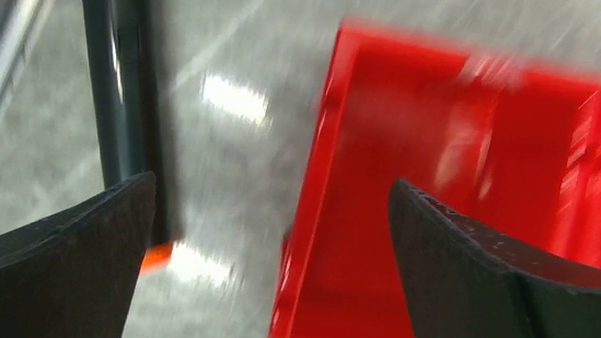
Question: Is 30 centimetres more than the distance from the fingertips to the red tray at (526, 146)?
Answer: yes

